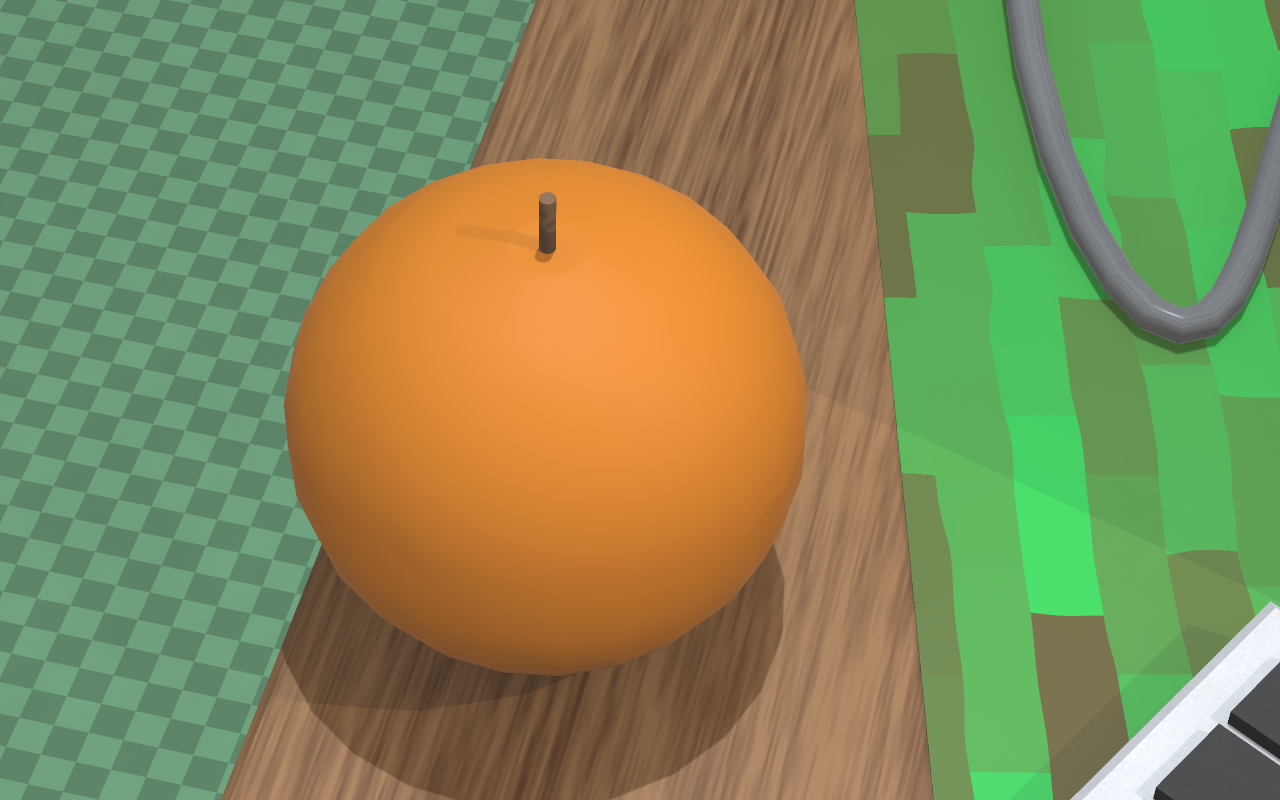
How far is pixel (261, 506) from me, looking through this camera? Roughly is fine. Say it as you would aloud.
One thousand six hundred three millimetres
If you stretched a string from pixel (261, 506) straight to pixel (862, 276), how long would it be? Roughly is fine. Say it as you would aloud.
One thousand seventy-two millimetres
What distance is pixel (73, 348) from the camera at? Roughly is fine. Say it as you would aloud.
One thousand six hundred seventy-one millimetres
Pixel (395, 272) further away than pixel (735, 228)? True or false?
False
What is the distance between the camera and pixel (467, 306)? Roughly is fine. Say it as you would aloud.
Four hundred fifty-three millimetres
